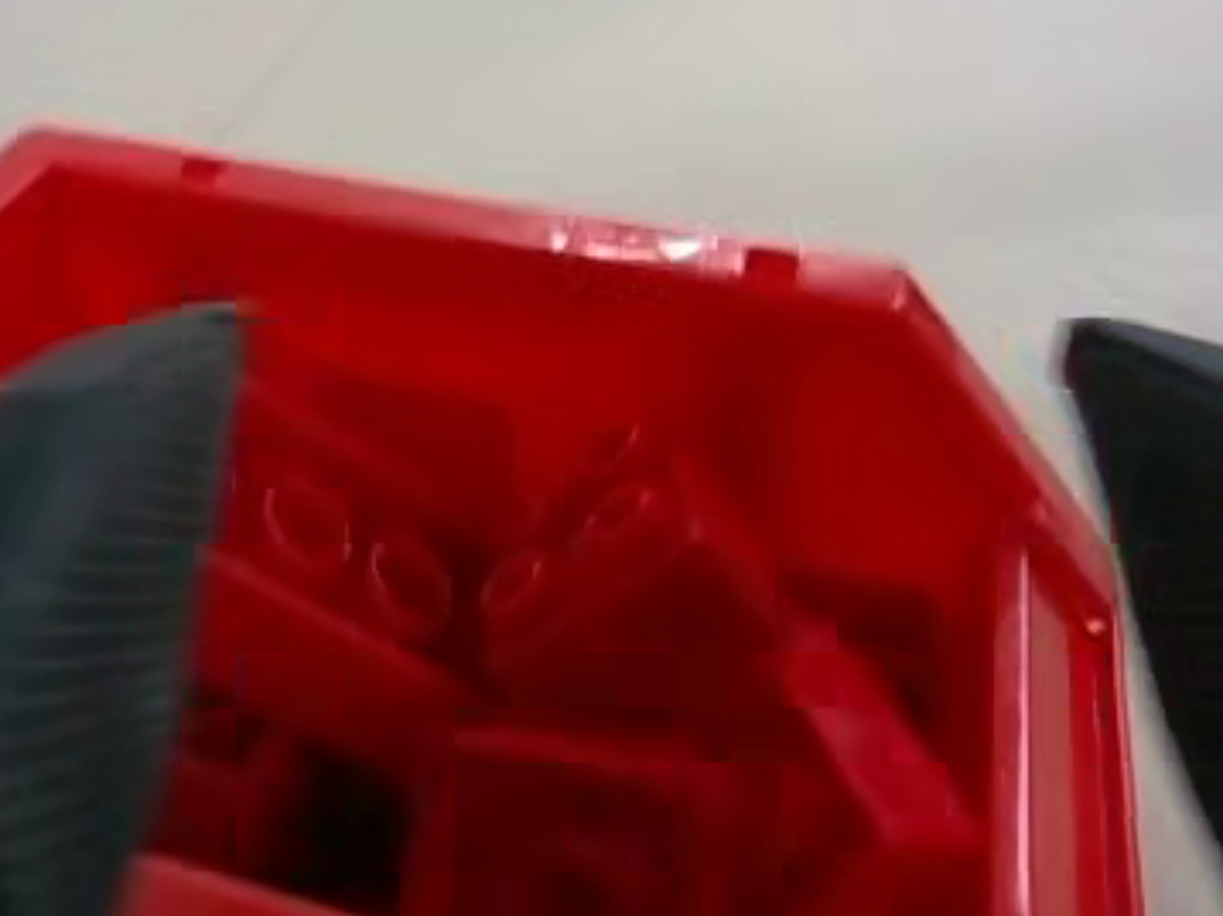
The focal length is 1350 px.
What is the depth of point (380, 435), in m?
0.220
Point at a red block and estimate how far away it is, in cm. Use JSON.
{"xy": [575, 859], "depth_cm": 16.9}
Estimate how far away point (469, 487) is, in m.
0.218
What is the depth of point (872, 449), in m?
0.191
